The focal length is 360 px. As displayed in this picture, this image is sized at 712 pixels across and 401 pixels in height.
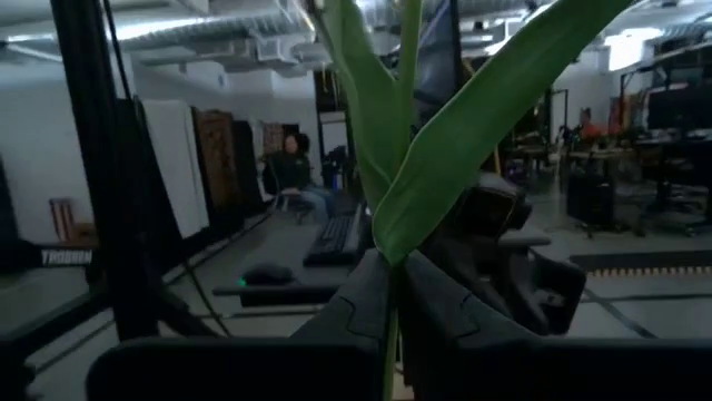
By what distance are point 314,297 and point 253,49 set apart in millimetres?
4766

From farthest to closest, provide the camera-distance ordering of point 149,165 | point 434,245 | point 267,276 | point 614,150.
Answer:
point 614,150, point 149,165, point 267,276, point 434,245

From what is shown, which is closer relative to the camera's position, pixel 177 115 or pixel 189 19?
pixel 177 115

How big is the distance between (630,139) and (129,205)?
4957 millimetres

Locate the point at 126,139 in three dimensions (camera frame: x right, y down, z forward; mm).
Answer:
(-262, -70, 402)

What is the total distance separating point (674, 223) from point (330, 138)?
3988 millimetres

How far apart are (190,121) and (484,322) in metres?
4.170

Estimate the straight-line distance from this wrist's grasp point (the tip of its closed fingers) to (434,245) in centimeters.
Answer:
16.5

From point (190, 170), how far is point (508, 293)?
3.981 meters

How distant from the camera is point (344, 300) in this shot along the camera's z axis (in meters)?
0.071

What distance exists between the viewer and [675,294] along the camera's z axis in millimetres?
2407

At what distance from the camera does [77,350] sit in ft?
7.715

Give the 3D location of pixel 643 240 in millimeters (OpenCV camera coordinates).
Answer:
(2737, 363, 3434)

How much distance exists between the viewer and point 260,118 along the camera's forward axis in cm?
496.0

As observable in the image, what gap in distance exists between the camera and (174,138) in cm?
355.4

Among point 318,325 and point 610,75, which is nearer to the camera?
point 318,325

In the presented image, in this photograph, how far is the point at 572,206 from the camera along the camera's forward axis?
4262mm

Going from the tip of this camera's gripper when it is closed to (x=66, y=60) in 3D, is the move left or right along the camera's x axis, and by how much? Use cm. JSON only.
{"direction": "left", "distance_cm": 31.3}

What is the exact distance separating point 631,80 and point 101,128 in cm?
550.4

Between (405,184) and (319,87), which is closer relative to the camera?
(405,184)

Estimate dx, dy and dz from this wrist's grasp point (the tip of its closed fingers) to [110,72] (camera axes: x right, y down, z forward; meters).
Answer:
(-0.279, -0.158, 0.275)

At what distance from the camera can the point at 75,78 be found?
37.0 cm

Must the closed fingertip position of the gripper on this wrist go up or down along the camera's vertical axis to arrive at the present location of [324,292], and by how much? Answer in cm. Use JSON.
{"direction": "down", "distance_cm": 18.4}

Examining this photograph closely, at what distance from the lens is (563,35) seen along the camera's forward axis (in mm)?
88

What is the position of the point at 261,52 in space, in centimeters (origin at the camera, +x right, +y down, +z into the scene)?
(-130.8, -200.2, 481.3)

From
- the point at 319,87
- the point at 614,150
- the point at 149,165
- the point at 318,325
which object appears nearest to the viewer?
the point at 318,325

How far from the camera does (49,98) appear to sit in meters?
3.710
